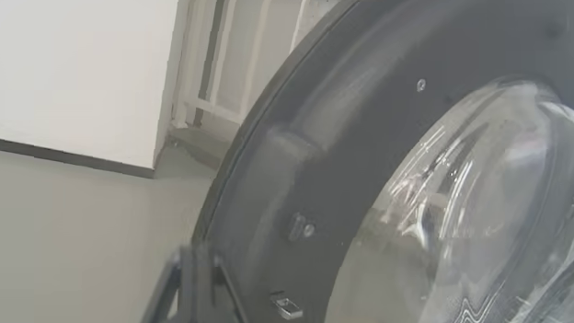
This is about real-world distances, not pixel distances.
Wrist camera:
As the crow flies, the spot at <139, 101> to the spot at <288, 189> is 138 centimeters.
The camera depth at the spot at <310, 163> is 21 centimeters.
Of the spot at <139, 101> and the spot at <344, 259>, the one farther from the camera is the spot at <139, 101>.
